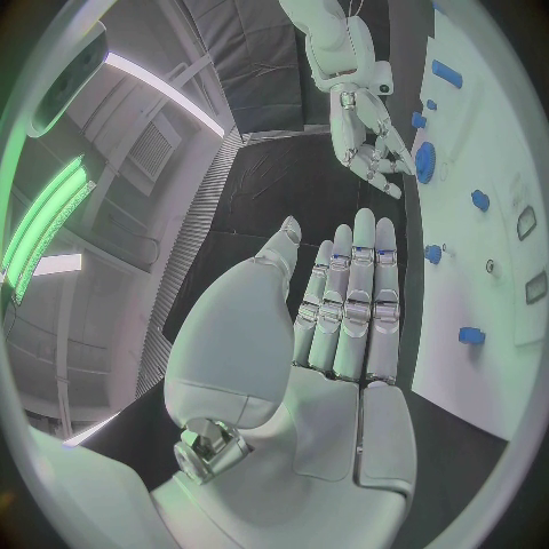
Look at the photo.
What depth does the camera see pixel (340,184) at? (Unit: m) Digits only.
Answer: 0.806
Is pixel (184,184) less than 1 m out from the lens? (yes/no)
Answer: No
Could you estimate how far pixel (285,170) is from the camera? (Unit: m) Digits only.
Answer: 0.999
